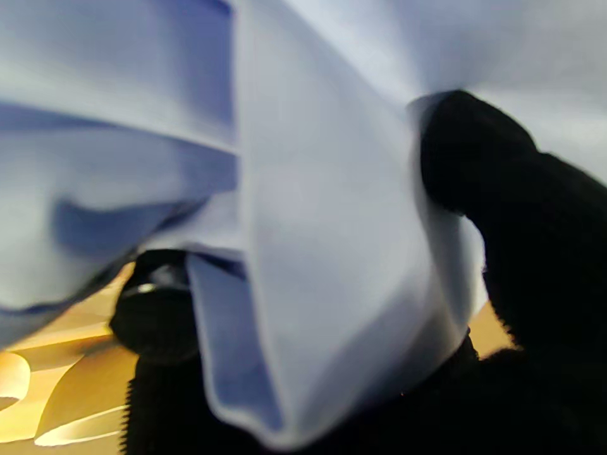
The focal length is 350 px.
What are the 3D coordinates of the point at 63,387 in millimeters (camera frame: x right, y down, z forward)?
(-174, 117, 271)

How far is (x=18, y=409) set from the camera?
27.8cm

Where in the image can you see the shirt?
(320, 252)

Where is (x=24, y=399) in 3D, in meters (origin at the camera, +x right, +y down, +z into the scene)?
(-0.207, 0.128, 0.280)

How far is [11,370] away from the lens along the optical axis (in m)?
0.280

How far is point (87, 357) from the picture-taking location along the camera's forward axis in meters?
0.286

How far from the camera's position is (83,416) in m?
0.257

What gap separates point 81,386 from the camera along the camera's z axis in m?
0.269

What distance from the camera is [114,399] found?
0.261 metres

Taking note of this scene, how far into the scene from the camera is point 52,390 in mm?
279

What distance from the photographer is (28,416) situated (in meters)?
0.275
